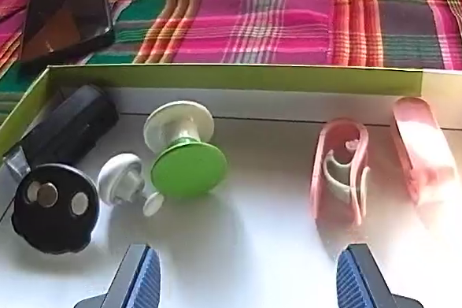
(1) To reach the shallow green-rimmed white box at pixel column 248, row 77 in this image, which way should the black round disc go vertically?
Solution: up
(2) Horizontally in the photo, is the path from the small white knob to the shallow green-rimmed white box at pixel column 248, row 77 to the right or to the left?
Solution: right
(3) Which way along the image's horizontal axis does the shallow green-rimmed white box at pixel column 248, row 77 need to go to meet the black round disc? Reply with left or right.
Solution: left
